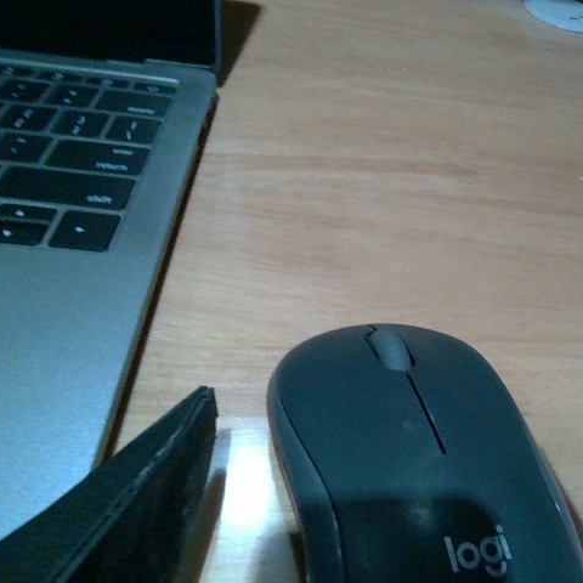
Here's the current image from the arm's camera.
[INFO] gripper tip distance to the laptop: 12 centimetres
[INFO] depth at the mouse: 9 centimetres
